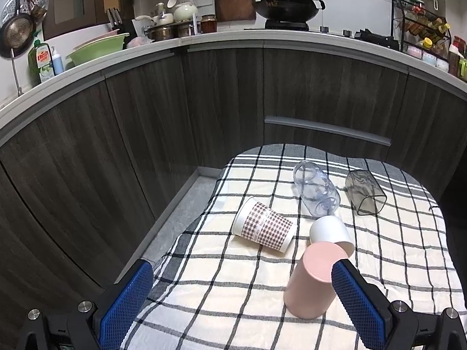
Suppose the image is a map with north at the bottom. Is the pink cup at (310, 293) north of the houndstooth paper cup at (257, 223)?
Yes

In a re-render with exponential distance fog, which would show stronger contrast, the pink cup at (310, 293) or the houndstooth paper cup at (257, 223)?
The pink cup

If the plain white cup at (329, 228) had to be moved to sit on the centre marker, should it go left or right?
Left

Suppose the plain white cup at (329, 228) gets towed away from the houndstooth paper cup at (257, 223). Which side of the plain white cup at (329, 228) is at the front, right or left?
Right

First claim: the pink cup at (310, 293) is not nearer the camera than the houndstooth paper cup at (257, 223). Second claim: the houndstooth paper cup at (257, 223) is not nearer the camera than the pink cup at (310, 293). Which is accurate, the first claim or the second claim?
The second claim

